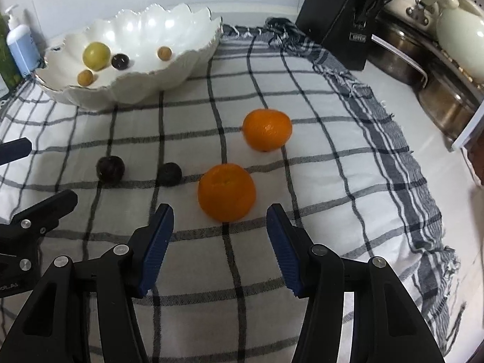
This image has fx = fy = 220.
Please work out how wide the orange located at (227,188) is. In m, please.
roughly 0.043 m
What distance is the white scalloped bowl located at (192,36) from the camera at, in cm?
Somewhere near 31.4 cm.
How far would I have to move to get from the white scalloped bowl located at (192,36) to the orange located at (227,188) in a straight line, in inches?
About 10.7 in, straight-line.
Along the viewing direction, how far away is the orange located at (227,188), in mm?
It's roughly 151 mm from the lens.
